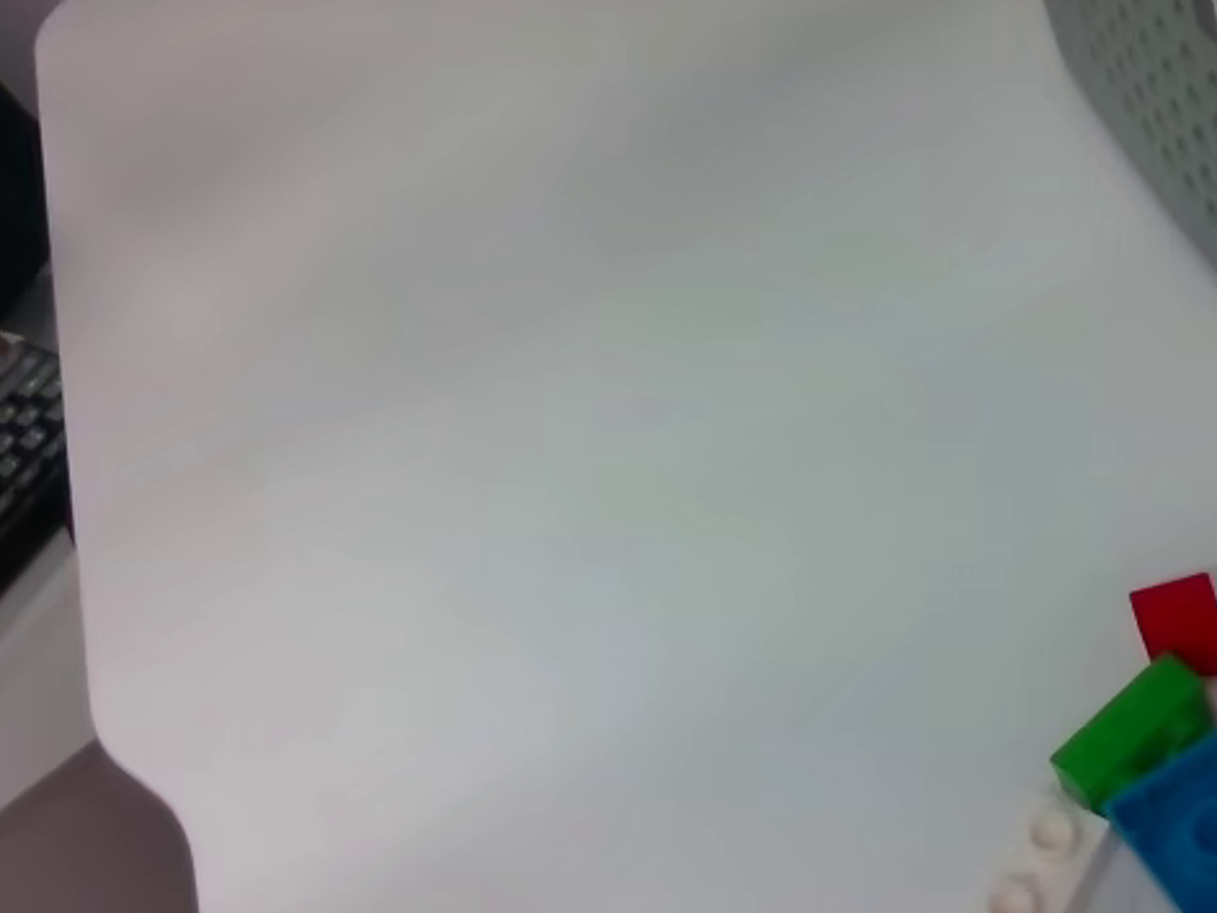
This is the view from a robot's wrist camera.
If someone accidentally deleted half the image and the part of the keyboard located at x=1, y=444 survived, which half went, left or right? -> right
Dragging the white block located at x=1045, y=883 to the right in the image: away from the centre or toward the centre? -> away from the centre
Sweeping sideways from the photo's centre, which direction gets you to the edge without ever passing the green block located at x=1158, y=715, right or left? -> left
